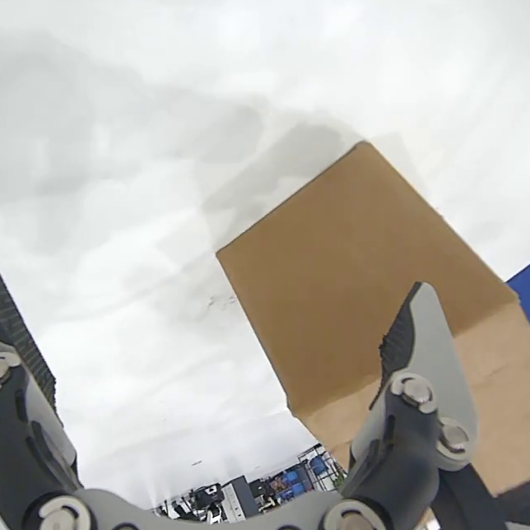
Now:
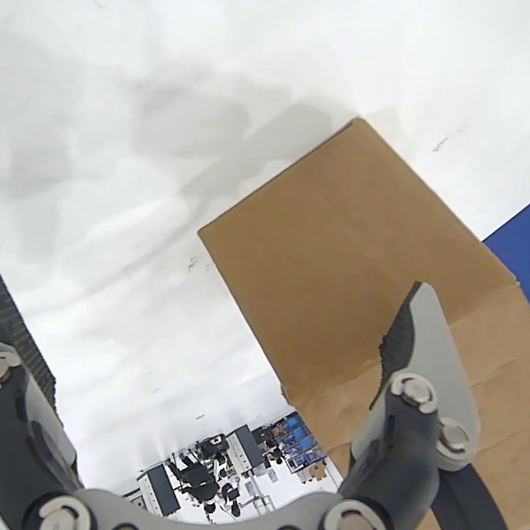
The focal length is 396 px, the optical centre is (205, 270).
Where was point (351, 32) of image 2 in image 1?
[353, 104]
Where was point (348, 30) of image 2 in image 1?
[351, 103]
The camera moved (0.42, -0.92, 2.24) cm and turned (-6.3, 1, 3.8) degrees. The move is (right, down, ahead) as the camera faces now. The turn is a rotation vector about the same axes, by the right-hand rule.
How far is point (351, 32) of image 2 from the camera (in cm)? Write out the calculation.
Same point in image 1: (353, 104)
Lens distortion: too large to triangulate
Estimated depth: about 11.7 cm
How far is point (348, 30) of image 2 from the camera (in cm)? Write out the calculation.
Same point in image 1: (351, 103)
Lens distortion: too large to triangulate
Estimated depth: about 11.5 cm
